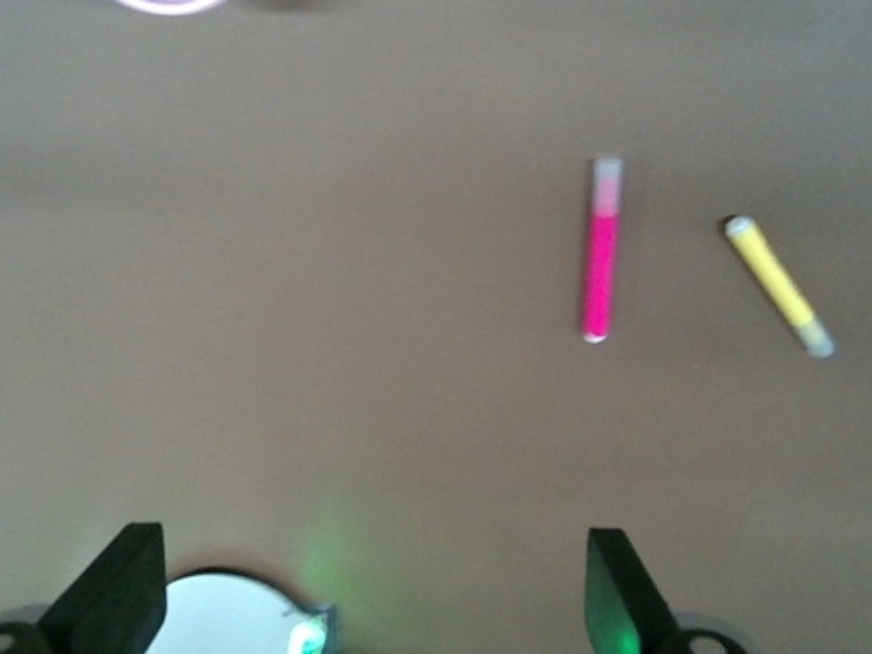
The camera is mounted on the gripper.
<question>A tight bounding box around the pink marker @ (601,274) must grow to also include the yellow pen @ (775,281). Which side edge has to be pushed outward, the right or left one?</question>
<answer>Right</answer>
<question>Suppose an object were set at the exact midpoint of the yellow pen @ (775,281) and the pink marker @ (601,274). Would it show up left of the yellow pen @ (775,281) in the image?</question>
<answer>Yes</answer>
